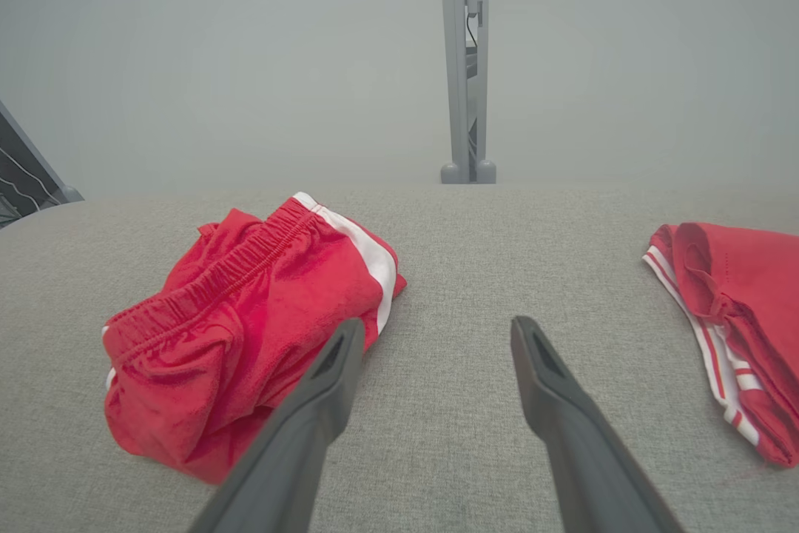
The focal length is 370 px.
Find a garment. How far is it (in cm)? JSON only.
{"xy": [214, 345], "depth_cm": 15.8}
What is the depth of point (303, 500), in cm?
6.4
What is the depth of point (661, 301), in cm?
26.9
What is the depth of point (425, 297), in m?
0.283
